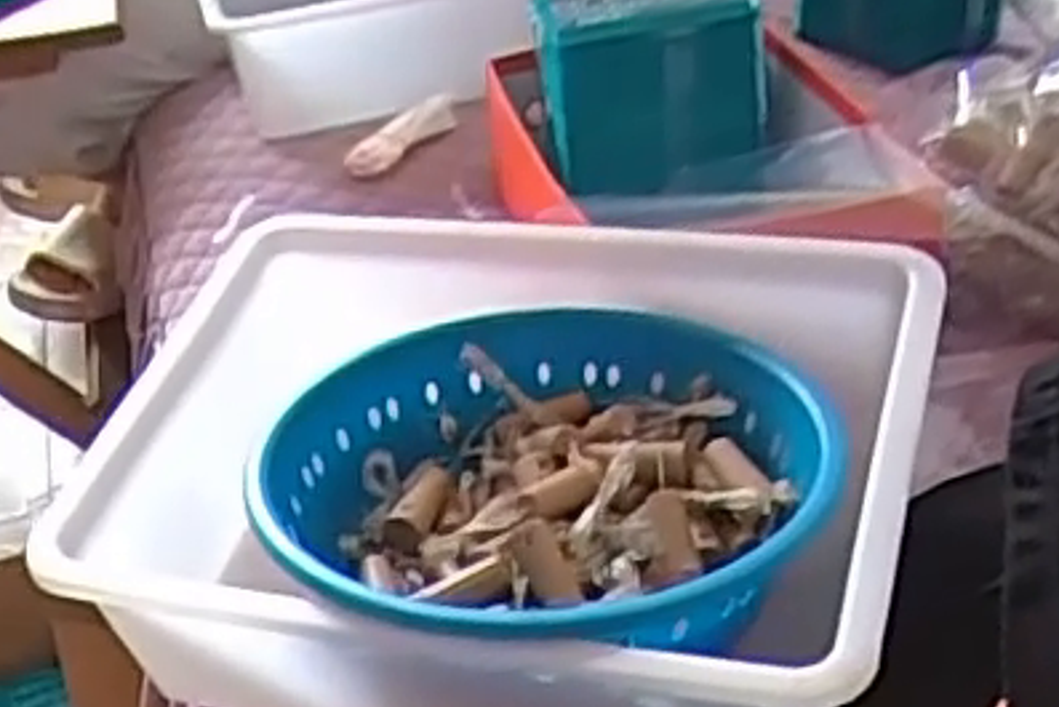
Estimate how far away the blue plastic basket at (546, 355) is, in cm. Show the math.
Opposite edges: (256, 451), (842, 495)
True size ~ 27.9 cm
Size in pixels = sqrt((842 - 256)**2 + (495 - 451)**2) = 588 px
Focal length ~ 1510 px
Distance from the camera = focal length * true size / size in pixels = 1510 * 27.9 / 588 = 71.6 cm
